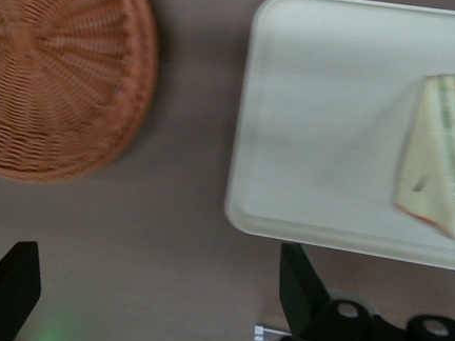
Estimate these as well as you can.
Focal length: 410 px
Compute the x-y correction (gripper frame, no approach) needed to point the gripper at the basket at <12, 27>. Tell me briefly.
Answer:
Go 0.175 m left and 0.099 m up.
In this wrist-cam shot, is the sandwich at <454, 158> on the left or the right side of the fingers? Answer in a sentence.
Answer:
For alignment with the sandwich at <454, 158>, the direction of travel is right.
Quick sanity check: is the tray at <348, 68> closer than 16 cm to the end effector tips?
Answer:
no
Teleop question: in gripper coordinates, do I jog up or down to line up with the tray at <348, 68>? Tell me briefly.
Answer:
Shift up.
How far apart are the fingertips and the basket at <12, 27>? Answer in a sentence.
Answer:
Right now, the basket at <12, 27> is 0.346 m from the gripper tips.
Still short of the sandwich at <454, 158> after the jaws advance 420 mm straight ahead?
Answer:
no
